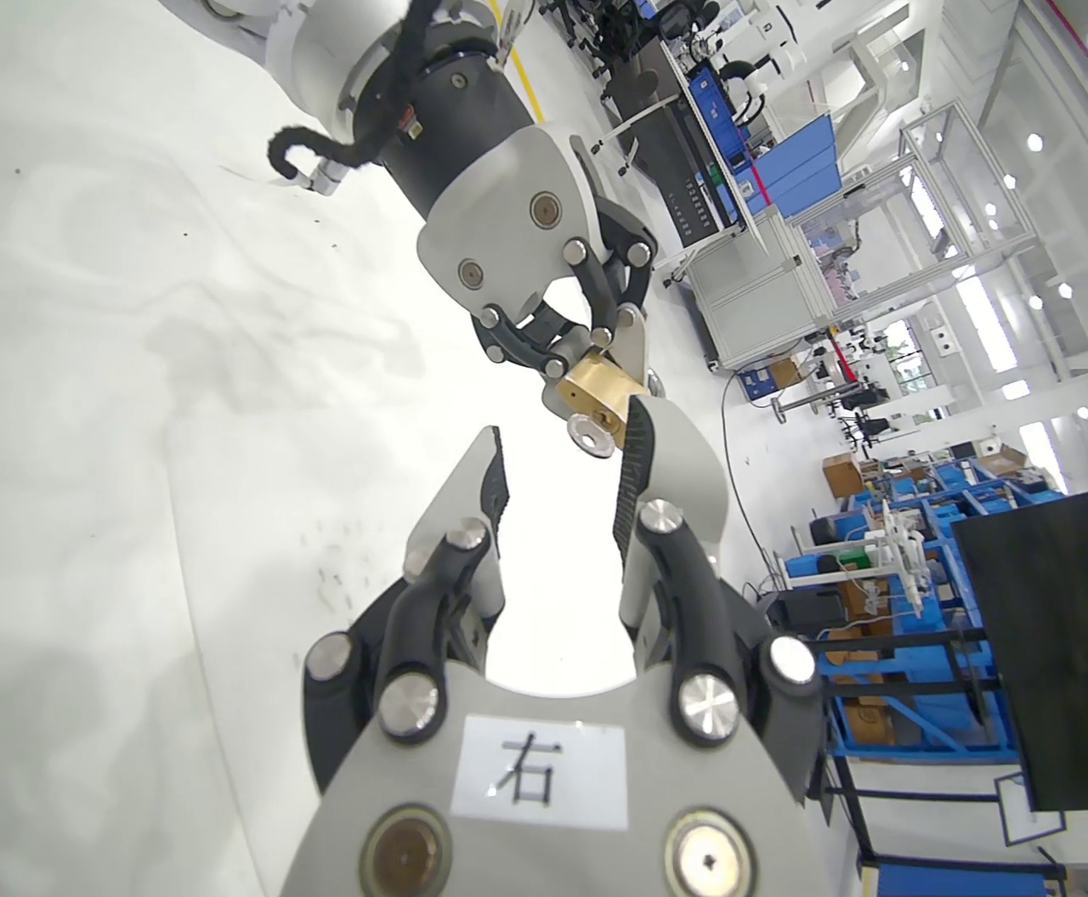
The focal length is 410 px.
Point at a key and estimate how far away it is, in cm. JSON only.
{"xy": [591, 433], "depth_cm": 17.1}
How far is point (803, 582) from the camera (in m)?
2.530
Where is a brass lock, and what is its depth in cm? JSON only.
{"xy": [597, 390], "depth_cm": 16.2}
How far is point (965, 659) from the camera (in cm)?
156.0
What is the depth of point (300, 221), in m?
0.320
